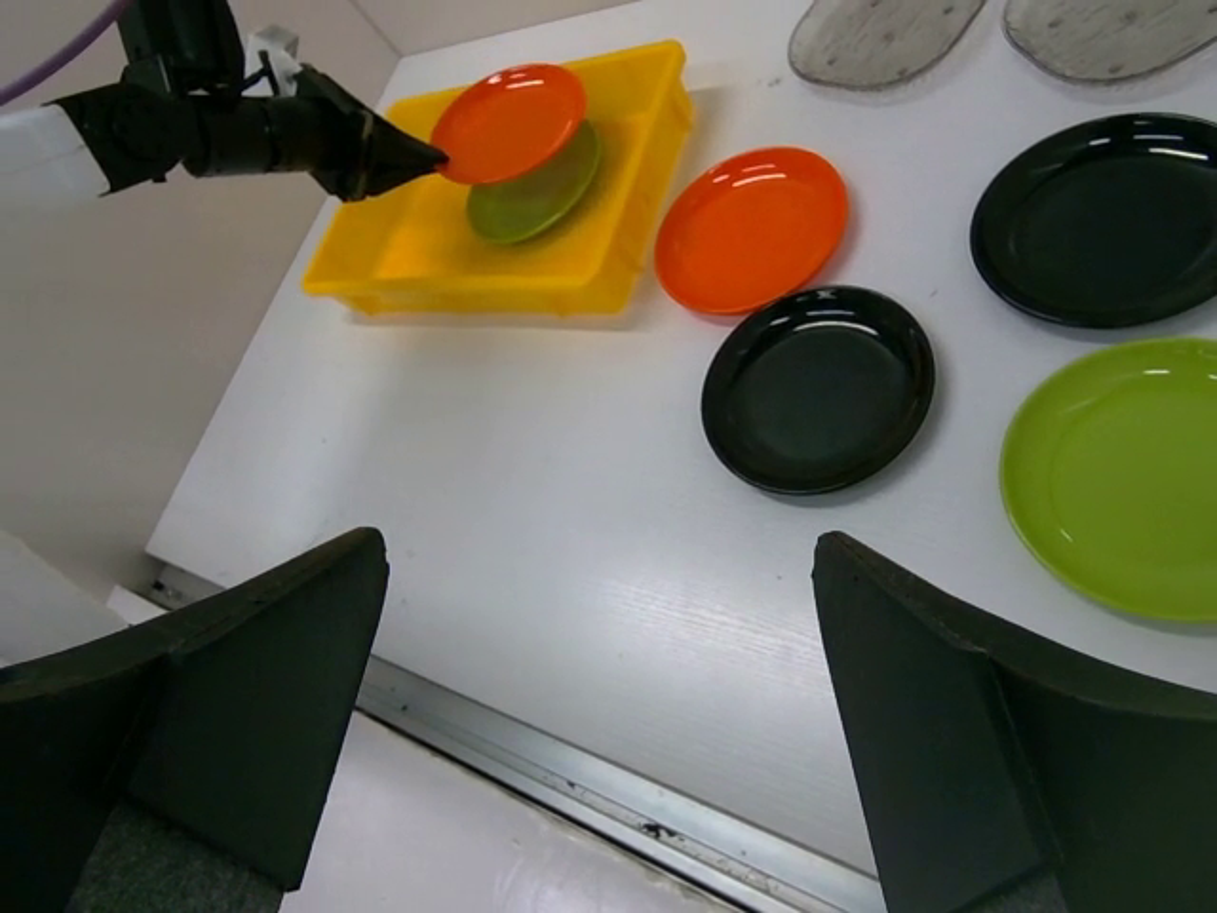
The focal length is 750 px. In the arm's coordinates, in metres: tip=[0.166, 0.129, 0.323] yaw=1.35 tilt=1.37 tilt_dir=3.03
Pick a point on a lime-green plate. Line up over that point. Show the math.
Lime-green plate: pixel (1109, 457)
Spot straight below the gripper: (904, 725)
Offset right in the image ~ 0.126 m
Offset up in the image ~ 0.128 m
Image right, in the arm's axes = (cos(yaw), sin(yaw)) = (cos(1.35), sin(1.35)) = (0.219, 0.976)
Image up, in the arm's axes = (-sin(yaw), cos(yaw)) = (-0.976, 0.219)
Move = offset right * image right + offset up * image up = 0.126 * (0.219, 0.976) + 0.128 * (-0.976, 0.219) = (-0.097, 0.151) m
Target = tip + move = (0.166, 0.129) + (-0.097, 0.151) = (0.069, 0.280) m
Distance to move = sqrt((-0.097)**2 + 0.151**2) = 0.179 m
Lined up before the move (within 0.02 m)? 0.179 >= 0.02, so no
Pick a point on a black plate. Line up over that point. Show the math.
Black plate: pixel (818, 394)
Spot straight below the gripper: (904, 725)
Offset right in the image ~ -0.021 m
Offset up in the image ~ 0.205 m
Image right, in the arm's axes = (cos(yaw), sin(yaw)) = (cos(1.35), sin(1.35)) = (0.219, 0.976)
Image up, in the arm's axes = (-sin(yaw), cos(yaw)) = (-0.976, 0.219)
Move = offset right * image right + offset up * image up = -0.021 * (0.219, 0.976) + 0.205 * (-0.976, 0.219) = (-0.205, 0.024) m
Target = tip + move = (0.166, 0.129) + (-0.205, 0.024) = (-0.039, 0.153) m
Distance to move = sqrt((-0.205)**2 + 0.024**2) = 0.206 m
Lined up before the move (within 0.02 m)? 0.206 >= 0.02, so no
